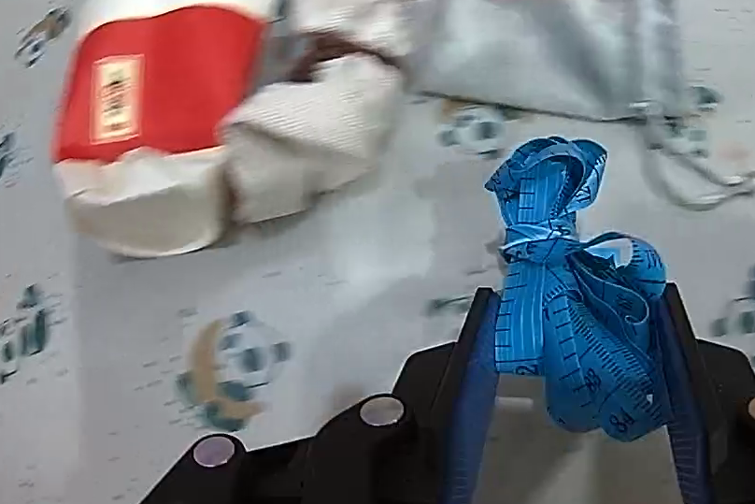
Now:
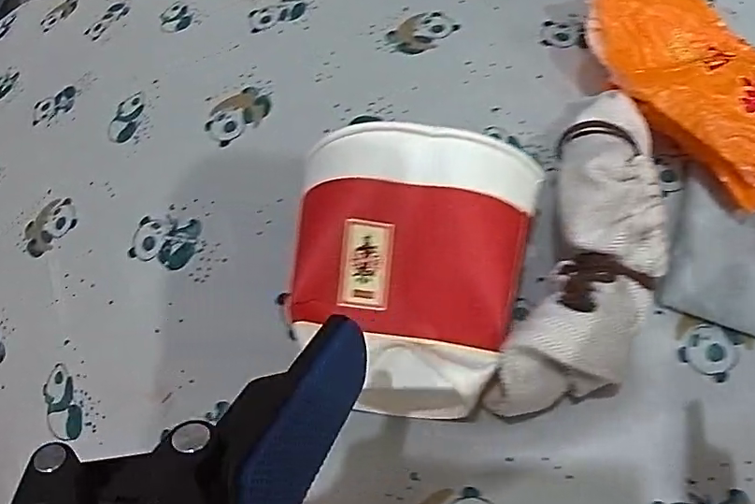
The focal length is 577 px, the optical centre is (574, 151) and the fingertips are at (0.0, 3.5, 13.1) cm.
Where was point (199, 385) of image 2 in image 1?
[14, 277]
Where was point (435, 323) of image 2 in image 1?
[173, 132]
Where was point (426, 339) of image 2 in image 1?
[168, 152]
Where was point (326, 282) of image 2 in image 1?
[82, 124]
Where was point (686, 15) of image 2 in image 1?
out of view
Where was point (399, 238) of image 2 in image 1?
[143, 66]
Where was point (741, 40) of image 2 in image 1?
out of view
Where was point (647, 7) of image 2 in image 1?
out of view
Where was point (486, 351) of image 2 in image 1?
[220, 147]
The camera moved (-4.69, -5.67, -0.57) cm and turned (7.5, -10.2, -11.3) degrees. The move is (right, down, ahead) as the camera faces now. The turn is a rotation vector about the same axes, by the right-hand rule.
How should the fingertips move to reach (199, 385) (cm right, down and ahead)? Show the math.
Same point in image 1: (14, 277)
Lens distortion: too large to triangulate
Depth by eye ≈ 15.9 cm
Right of the camera ≈ -13.2 cm
Down from the camera ≈ 8.2 cm
From the fingertips = (right, down, depth) − fingertips = (-13.2, 8.2, 15.9) − (0.0, 3.5, 13.1) = (-13.2, 4.7, 2.8) cm
Is that point where the fingertips would close? no
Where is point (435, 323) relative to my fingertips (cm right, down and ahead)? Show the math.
Same point in image 1: (173, 132)
Lens distortion: too large to triangulate
Depth by eye ≈ 16.3 cm
Right of the camera ≈ -4.1 cm
Down from the camera ≈ 5.1 cm
From the fingertips = (right, down, depth) − fingertips = (-4.1, 5.1, 16.3) − (0.0, 3.5, 13.1) = (-4.1, 1.6, 3.2) cm
Is that point where the fingertips would close? no
